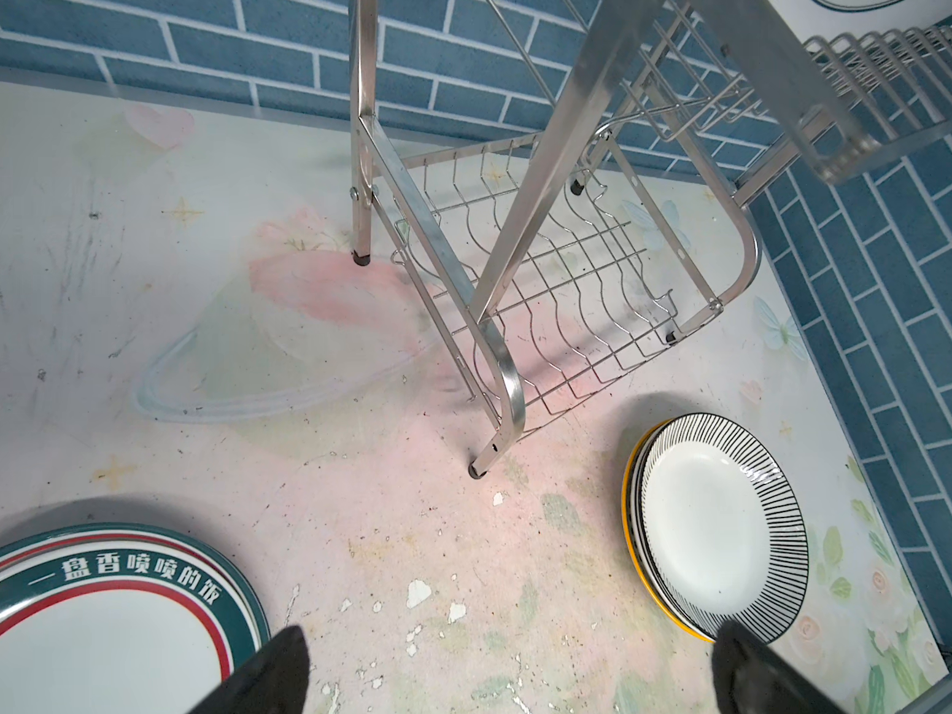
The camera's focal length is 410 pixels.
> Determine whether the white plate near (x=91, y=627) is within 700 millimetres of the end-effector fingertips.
yep
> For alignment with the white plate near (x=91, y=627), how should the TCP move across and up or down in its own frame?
left 257 millimetres and down 145 millimetres
